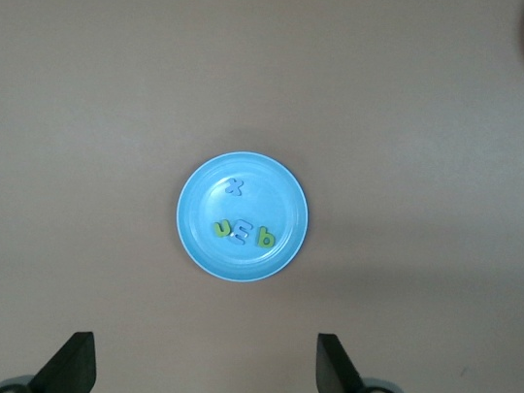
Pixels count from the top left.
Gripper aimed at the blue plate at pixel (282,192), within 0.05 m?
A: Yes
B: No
B: No

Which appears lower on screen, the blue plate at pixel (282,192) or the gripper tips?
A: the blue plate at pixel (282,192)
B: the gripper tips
B: the gripper tips

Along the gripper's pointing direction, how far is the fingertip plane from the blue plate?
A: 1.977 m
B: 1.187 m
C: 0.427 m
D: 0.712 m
C: 0.427 m

